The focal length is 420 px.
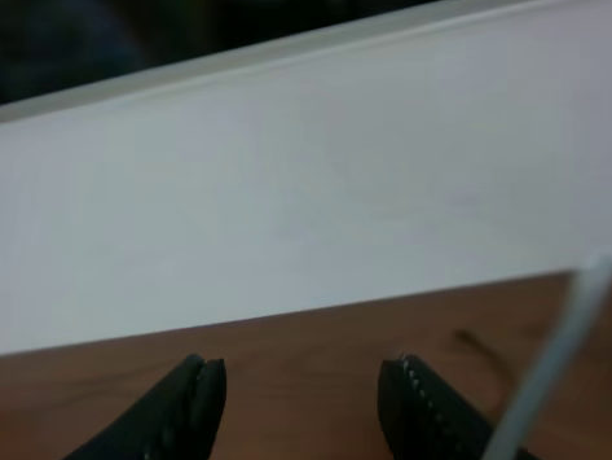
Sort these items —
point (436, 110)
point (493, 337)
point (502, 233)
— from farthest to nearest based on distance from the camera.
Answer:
1. point (502, 233)
2. point (493, 337)
3. point (436, 110)

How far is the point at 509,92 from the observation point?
1.577ft

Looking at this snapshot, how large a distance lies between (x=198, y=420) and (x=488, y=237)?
1.885 ft

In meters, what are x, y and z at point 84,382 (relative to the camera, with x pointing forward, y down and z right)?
(0.604, 0.222, -0.322)

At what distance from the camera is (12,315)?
0.672 m

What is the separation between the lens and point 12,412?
0.581 meters

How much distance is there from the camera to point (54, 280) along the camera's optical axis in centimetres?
63.2

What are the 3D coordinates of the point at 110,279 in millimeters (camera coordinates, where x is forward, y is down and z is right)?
(627, 74, -294)

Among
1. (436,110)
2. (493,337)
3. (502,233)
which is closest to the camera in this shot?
(436,110)

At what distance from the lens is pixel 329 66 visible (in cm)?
47.2

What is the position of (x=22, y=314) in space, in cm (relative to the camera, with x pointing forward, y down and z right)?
(66.9, 13.6, -45.8)

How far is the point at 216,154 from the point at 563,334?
18.83 inches

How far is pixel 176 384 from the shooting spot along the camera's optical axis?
76 mm

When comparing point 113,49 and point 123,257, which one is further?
point 123,257

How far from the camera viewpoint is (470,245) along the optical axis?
584 mm

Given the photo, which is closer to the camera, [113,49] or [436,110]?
[436,110]

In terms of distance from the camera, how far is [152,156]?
52.9 cm

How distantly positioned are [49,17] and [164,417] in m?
0.619

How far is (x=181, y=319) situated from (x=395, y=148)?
16.42 inches

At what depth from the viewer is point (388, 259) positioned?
598 mm

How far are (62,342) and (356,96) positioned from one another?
2.017 ft

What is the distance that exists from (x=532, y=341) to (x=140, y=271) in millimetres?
537

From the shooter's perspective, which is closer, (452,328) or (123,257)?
(452,328)
